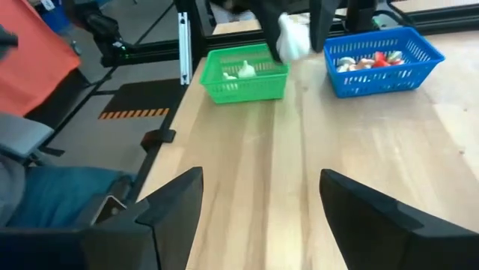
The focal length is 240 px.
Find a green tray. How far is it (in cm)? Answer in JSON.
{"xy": [260, 87], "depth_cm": 41.0}
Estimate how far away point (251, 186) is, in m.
0.32
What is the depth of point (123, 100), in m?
2.05
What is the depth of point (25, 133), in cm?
74.9
